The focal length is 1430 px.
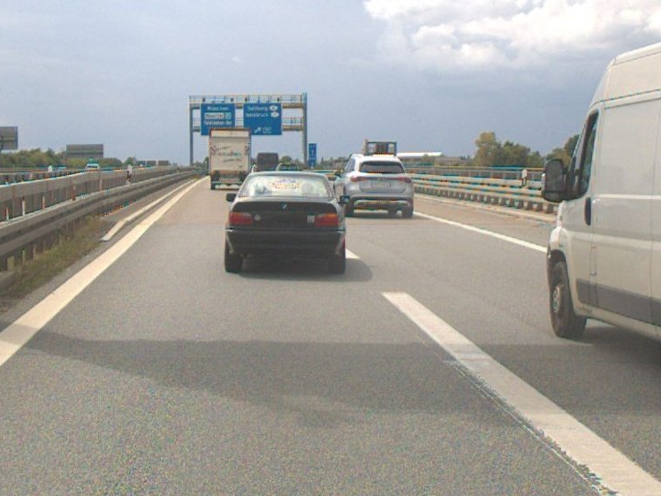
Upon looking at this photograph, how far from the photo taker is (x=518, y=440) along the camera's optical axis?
8.10 m

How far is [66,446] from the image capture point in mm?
7694

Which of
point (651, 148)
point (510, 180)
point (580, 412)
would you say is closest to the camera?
point (580, 412)

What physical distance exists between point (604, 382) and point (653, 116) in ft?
6.32

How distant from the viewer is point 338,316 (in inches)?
566

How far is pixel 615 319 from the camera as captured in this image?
1152cm

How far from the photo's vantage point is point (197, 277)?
1884 cm

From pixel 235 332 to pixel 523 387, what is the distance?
12.2 ft

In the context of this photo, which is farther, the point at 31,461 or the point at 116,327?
the point at 116,327

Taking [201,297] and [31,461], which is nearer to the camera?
[31,461]

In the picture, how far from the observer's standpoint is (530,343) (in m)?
12.5

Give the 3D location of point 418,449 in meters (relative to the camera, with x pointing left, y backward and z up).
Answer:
(-0.47, -7.76, -1.03)

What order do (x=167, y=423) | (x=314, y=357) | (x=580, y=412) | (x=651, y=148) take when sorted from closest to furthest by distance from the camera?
(x=167, y=423) → (x=580, y=412) → (x=651, y=148) → (x=314, y=357)

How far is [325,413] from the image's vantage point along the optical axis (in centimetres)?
876

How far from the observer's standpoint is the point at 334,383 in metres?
10.1

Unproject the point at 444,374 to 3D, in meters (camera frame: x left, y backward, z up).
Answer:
(-0.83, -10.62, -0.88)

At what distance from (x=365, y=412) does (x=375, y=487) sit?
6.92ft

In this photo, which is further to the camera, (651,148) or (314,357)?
(314,357)

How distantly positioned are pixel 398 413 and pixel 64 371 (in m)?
2.79

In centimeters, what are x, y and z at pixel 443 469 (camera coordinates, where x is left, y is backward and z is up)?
(-57, -733, -106)

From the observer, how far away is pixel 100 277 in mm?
18489

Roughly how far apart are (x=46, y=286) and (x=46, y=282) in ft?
2.45

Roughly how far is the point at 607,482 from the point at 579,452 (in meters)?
0.74
